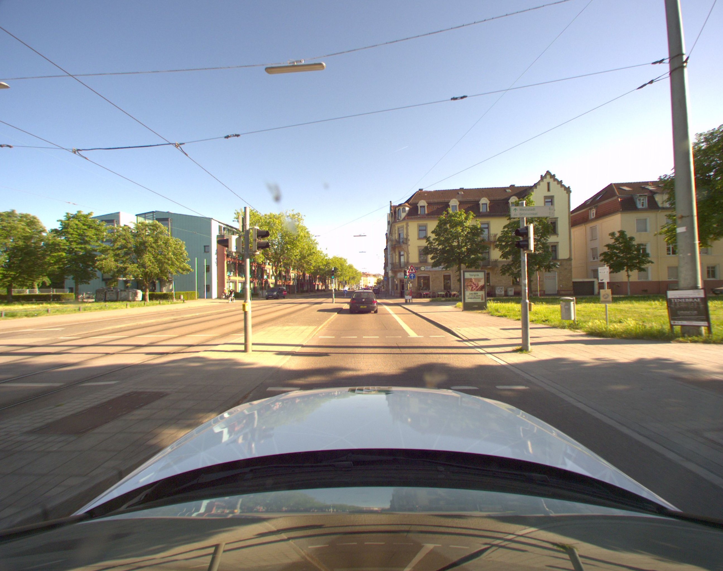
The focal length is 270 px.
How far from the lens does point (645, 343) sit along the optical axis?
20.8 ft

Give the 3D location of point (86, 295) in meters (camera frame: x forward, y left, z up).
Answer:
(45.51, 47.21, -1.84)

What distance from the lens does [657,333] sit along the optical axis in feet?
22.5

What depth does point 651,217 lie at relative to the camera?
36.7 m

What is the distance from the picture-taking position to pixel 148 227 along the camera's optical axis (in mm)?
30145

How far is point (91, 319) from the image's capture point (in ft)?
56.2

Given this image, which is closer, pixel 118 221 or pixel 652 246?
pixel 652 246

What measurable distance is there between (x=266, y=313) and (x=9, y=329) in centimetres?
1148

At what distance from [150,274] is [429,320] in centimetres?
3032

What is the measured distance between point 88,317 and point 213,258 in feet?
95.4

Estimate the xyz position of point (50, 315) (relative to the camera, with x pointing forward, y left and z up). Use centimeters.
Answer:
(1780, 2083, -203)

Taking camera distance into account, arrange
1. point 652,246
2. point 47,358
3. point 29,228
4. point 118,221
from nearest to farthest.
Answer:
1. point 47,358
2. point 29,228
3. point 652,246
4. point 118,221

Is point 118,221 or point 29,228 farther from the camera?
point 118,221

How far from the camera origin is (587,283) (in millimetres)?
38048

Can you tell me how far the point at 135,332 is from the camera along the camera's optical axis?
32.7ft

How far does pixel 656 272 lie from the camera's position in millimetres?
36527

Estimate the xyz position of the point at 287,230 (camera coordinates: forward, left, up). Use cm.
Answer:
(4838, 1421, 938)

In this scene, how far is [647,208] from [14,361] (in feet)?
184

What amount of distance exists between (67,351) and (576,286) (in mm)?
48813

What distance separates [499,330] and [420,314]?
606cm

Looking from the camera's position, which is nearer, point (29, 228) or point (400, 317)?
point (400, 317)

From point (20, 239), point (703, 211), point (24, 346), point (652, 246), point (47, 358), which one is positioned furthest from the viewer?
point (652, 246)

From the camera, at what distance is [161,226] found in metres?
29.9
